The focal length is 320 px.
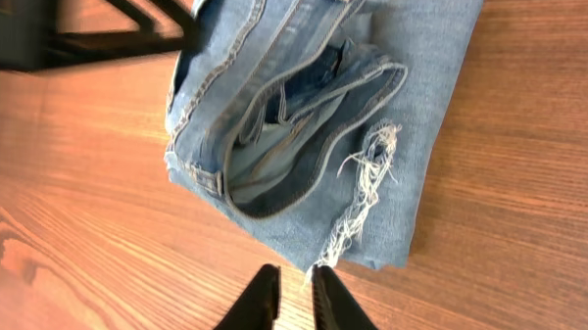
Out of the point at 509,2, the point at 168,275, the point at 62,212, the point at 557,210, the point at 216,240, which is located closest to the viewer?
the point at 557,210

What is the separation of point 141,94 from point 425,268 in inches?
15.61

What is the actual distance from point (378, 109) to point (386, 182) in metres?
0.06

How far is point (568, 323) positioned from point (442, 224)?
0.09 metres

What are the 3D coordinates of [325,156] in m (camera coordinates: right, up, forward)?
(0.024, 0.007, 0.242)

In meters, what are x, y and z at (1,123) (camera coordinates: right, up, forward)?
(-0.574, 0.081, 0.621)

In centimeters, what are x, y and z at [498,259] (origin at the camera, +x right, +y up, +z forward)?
(14.5, -6.7, 22.3)

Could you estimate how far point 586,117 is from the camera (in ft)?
0.68

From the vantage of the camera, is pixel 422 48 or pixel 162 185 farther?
pixel 162 185

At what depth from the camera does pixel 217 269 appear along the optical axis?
1.111ft

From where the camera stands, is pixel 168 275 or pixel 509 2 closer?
pixel 509 2

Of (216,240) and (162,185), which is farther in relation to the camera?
(162,185)

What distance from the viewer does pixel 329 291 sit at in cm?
7.3

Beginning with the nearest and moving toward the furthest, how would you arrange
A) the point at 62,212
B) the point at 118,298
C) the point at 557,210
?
1. the point at 557,210
2. the point at 118,298
3. the point at 62,212

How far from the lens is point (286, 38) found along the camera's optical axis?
208 millimetres

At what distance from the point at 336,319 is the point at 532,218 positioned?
220mm

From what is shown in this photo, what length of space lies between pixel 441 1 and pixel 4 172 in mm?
760

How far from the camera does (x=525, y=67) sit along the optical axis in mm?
225

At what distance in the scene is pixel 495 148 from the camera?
0.23m

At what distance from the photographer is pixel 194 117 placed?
0.20 m

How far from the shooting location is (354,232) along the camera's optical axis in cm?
24.0

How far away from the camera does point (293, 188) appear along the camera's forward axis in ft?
0.77

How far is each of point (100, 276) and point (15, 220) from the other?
0.879ft
